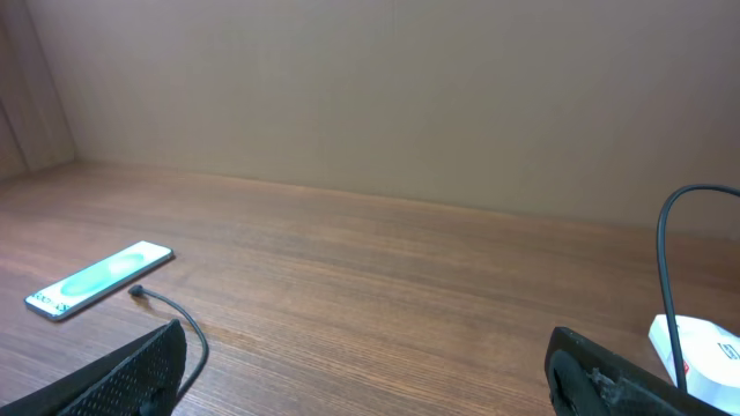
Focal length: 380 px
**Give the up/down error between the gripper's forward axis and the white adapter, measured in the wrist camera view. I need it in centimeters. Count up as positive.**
-12.9

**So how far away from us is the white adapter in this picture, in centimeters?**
26.5

